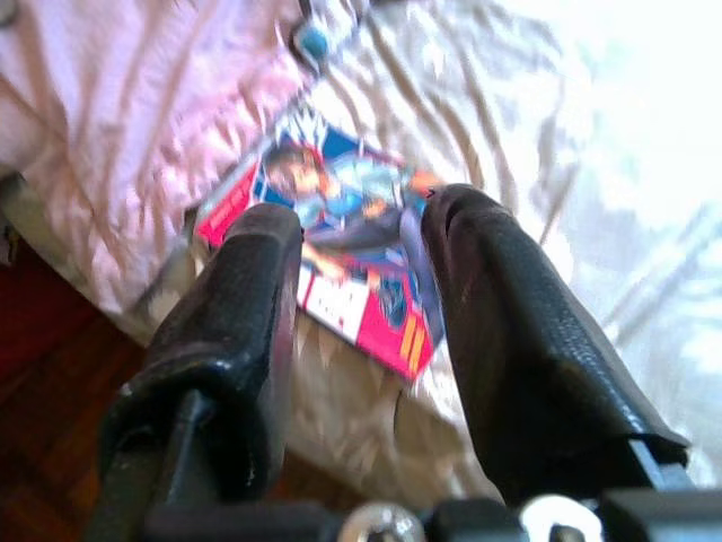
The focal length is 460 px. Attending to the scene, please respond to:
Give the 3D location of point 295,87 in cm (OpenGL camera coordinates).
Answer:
(-5.8, 16.5, -41.5)

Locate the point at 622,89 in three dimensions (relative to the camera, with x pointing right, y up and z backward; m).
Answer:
(0.255, 0.170, -0.430)

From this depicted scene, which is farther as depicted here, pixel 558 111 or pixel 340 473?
pixel 558 111

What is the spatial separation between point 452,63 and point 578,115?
0.424ft

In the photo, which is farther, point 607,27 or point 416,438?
point 607,27

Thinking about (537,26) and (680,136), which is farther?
(537,26)

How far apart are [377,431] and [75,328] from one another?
0.728 metres

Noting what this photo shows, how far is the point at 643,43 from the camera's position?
1.491 feet

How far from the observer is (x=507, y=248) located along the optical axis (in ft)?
0.226

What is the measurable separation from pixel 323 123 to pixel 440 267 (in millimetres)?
343

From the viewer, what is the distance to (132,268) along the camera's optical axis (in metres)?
0.359

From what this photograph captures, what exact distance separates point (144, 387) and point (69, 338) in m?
0.921

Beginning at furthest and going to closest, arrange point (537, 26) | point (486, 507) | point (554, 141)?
point (537, 26) → point (554, 141) → point (486, 507)

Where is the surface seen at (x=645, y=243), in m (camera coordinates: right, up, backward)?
(0.233, 0.019, -0.361)

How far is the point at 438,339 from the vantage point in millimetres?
323

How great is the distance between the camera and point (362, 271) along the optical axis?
34.6cm

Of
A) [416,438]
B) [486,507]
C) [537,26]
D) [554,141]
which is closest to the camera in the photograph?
[486,507]

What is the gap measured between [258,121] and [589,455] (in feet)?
1.267

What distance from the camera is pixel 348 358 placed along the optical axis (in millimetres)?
333

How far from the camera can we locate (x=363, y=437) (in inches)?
12.97

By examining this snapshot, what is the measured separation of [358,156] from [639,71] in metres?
0.297

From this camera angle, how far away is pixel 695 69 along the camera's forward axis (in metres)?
0.440

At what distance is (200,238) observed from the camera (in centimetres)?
36.5
